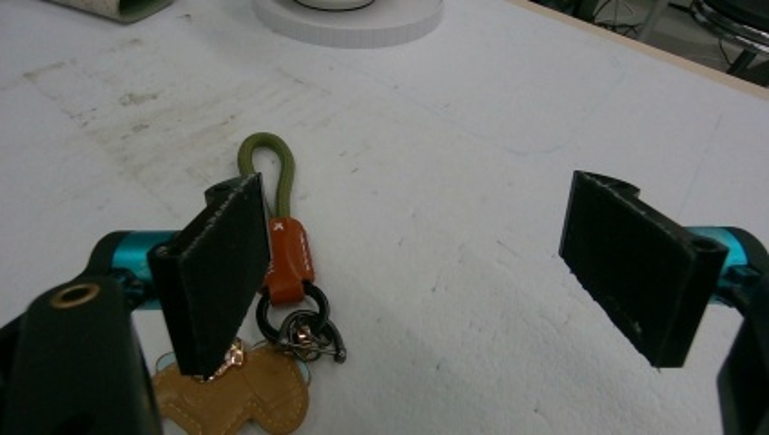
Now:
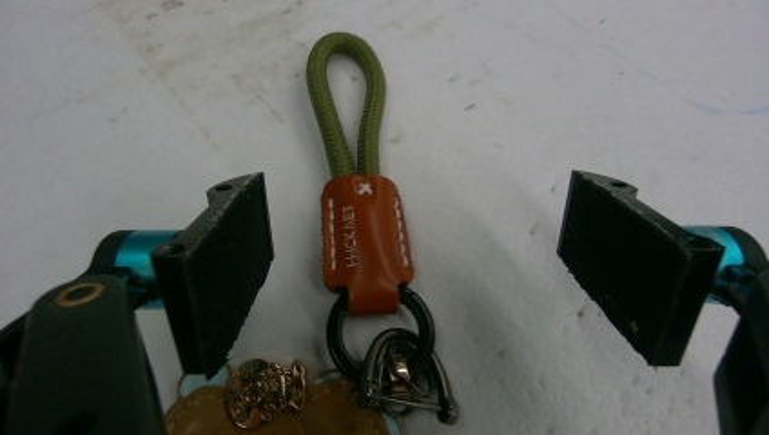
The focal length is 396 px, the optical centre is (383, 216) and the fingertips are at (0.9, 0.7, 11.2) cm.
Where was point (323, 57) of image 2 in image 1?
[249, 149]
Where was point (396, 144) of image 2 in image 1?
[303, 199]
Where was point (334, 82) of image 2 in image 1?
[258, 165]
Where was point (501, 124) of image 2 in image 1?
[377, 178]
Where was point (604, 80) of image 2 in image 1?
[448, 142]
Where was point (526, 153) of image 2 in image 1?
[394, 195]
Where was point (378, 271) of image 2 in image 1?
[288, 274]
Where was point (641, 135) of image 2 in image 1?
[473, 173]
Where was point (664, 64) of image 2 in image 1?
[489, 127]
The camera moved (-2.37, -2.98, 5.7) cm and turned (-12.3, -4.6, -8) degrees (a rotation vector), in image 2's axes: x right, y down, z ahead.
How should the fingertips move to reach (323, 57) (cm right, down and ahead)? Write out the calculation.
Same point in image 1: (249, 149)
Lens distortion: small
Corrected for the turn = (249, 149) rotated by (12.3, 4.6, 8) degrees = (293, 43)
Parallax in x = 293 - 323 = -30 px
Pixels from centre = 293 - 383 = -90 px
Depth = (focal length * move right - pixels from centre * move ahead) / parallax = (396 * (-2.37) - (-90) * 5.7) / (-30) = (-938.52 - (-513)) / (-30) = -425.52 / (-30) = 14.2 cm
Right of the camera = (x - centre x) * depth / focal length = (323 - 383) * 14.2 / 396 = -2.2 cm
Down from the camera = (y - centre y) * depth / focal length = (57 - 216) * 14.2 / 396 = -5.7 cm
Offset = (right, down, depth) - fingertips = (-2.2, -5.7, 14.2) - (0.9, 0.7, 11.2) = (-3.1, -6.4, 3.0) cm
Is that point where the fingertips would close? no
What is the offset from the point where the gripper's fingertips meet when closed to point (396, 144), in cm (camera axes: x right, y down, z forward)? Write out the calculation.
Same point in image 1: (303, 199)
Lens distortion: small
Corrected for the turn = (303, 199) rotated by (12.3, 4.6, 8) degrees = (343, 104)
Parallax in x = 343 - 396 = -53 px
Pixels from centre = 343 - 383 = -40 px
Depth = (focal length * move right - pixels from centre * move ahead) / parallax = (396 * (-2.37) - (-40) * 5.7) / (-53) = (-938.52 - (-228)) / (-53) = -710.52 / (-53) = 13.4 cm
Right of the camera = (x - centre x) * depth / focal length = (396 - 383) * 13.4 / 396 = 0.4 cm
Down from the camera = (y - centre y) * depth / focal length = (144 - 216) * 13.4 / 396 = -2.4 cm
Offset = (right, down, depth) - fingertips = (0.4, -2.4, 13.4) - (0.9, 0.7, 11.2) = (-0.5, -3.1, 2.2) cm
Is that point where the fingertips would close? no
